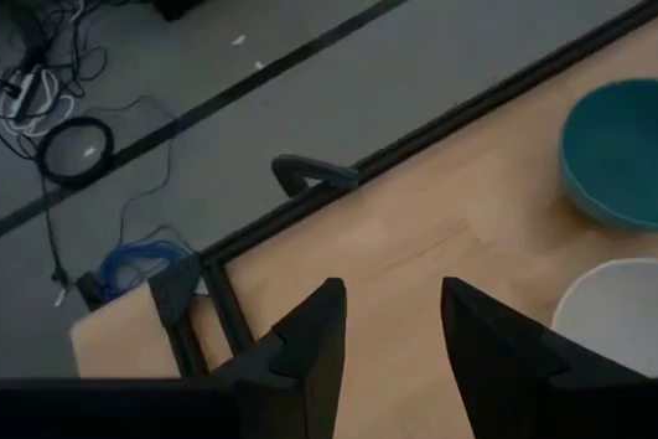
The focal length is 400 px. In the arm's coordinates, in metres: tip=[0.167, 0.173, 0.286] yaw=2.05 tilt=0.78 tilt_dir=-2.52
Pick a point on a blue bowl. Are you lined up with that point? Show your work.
Blue bowl: at (653, 148)
Going straight down, the gripper lands at: (416, 375)
Offset right in the image ≈ 0.246 m
Offset up in the image ≈ 0.207 m
Image right, in the arm's axes = (cos(yaw), sin(yaw)) = (cos(2.05), sin(2.05)) = (-0.461, 0.887)
Image up, in the arm's axes = (-sin(yaw), cos(yaw)) = (-0.887, -0.461)
Move = offset right · image right + offset up · image up = 0.246 · (-0.461, 0.887) + 0.207 · (-0.887, -0.461) = (-0.297, 0.123) m
Goal = tip + move = (0.167, 0.173) + (-0.297, 0.123) = (-0.130, 0.296) m
Length of the move = √((-0.297)² + 0.123²) = 0.321 m
Lined up (within 0.02 m)? 0.321 ≥ 0.02, so no
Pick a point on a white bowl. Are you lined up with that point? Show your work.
White bowl: at (646, 310)
Going straight down, the gripper lands at: (416, 375)
Offset right in the image ≈ 0.201 m
Offset up in the image ≈ 0.049 m
Image right, in the arm's axes = (cos(yaw), sin(yaw)) = (cos(2.05), sin(2.05)) = (-0.461, 0.887)
Image up, in the arm's axes = (-sin(yaw), cos(yaw)) = (-0.887, -0.461)
Move = offset right · image right + offset up · image up = 0.201 · (-0.461, 0.887) + 0.049 · (-0.887, -0.461) = (-0.136, 0.156) m
Goal = tip + move = (0.167, 0.173) + (-0.136, 0.156) = (0.031, 0.329) m
Length of the move = √((-0.136)² + 0.156²) = 0.207 m
Lined up (within 0.02 m)? 0.207 ≥ 0.02, so no
